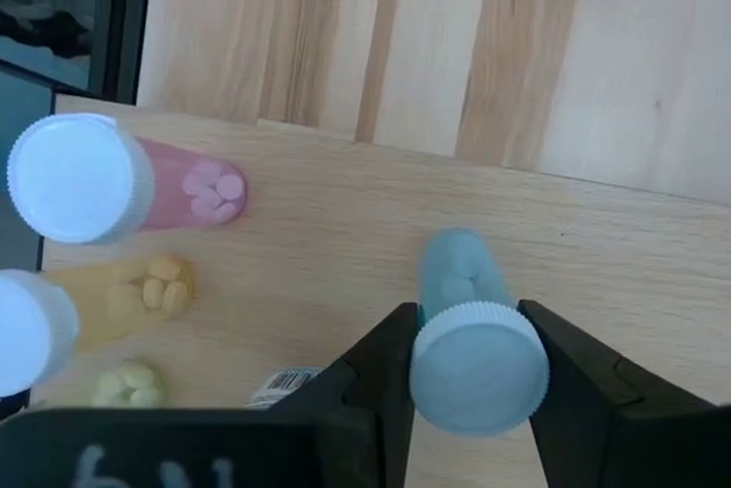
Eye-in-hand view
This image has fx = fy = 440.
how much do i slide the jaws over and up or down so they're lined up on the yellow-green bottle seen at (127, 387)

About 11.0 centimetres to the left and 3.9 centimetres down.

if the hand moves 5 centimetres straight ahead, does it still fall short of the yellow-green bottle seen at (127, 387)

No.

Where is the pink bottle seen at (114, 183) left-right relative to the gripper fingers, and how far?

It comes to 7.3 centimetres to the left.

What 3D move, in the hand's own frame, puts the fingertips on the orange bottle seen at (67, 311)?

About 8.9 centimetres to the left, 0.9 centimetres up and 1.2 centimetres back.

From fingertips to the teal bottle seen at (471, 340), what's the distance?

About 2.9 centimetres.

